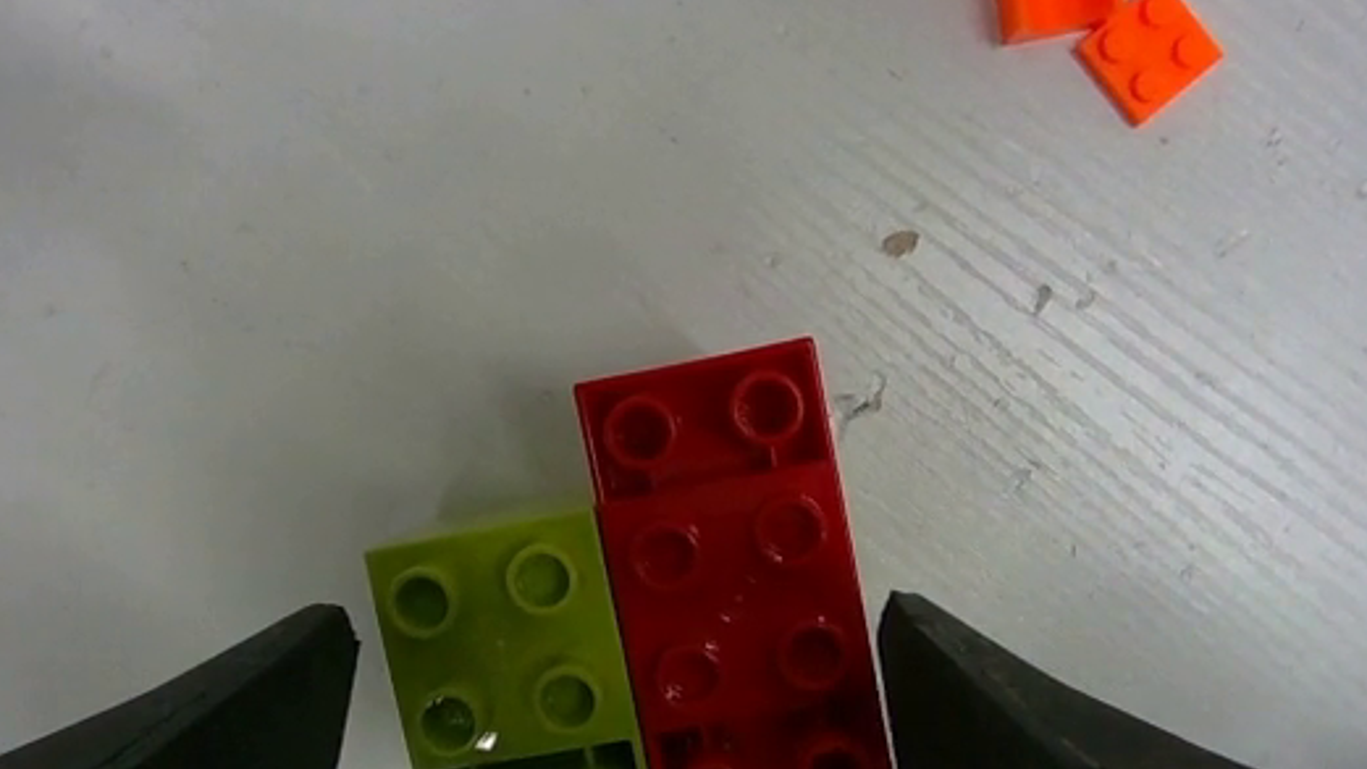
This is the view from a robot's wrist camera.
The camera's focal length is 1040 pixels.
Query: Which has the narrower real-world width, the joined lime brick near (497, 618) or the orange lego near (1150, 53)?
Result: The orange lego
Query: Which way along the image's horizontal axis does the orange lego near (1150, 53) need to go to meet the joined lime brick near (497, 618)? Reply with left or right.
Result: Left
